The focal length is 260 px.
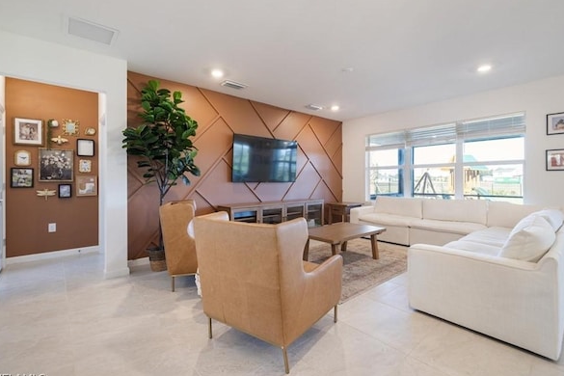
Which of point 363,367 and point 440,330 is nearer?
point 363,367

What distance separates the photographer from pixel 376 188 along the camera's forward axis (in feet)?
19.9

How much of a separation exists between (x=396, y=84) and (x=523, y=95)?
1.97 metres

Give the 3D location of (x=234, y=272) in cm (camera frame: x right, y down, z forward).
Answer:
(-29, 53, 165)

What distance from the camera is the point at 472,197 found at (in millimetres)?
4601

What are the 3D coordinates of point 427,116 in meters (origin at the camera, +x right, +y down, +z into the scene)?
(2.86, -1.41, 5.01)

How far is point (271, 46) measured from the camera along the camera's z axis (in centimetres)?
289

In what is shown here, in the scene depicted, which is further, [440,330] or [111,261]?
[111,261]

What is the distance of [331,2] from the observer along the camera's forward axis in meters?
2.14

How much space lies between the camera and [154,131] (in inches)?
128

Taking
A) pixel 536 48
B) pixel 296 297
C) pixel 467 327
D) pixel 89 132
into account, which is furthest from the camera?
pixel 89 132

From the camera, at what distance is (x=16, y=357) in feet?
5.85

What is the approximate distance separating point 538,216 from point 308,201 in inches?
139

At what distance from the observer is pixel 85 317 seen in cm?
229

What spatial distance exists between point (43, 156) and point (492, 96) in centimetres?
708

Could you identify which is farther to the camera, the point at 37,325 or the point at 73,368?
the point at 37,325

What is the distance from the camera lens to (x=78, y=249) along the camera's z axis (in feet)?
13.7

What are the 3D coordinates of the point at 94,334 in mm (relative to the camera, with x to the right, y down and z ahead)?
(-1430, 1114, 2046)

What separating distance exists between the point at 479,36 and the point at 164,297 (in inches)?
164

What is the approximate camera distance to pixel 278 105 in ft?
17.0

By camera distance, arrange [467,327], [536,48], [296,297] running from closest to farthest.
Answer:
[296,297], [467,327], [536,48]

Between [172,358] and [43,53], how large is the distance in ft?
10.8

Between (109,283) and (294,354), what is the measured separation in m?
2.40
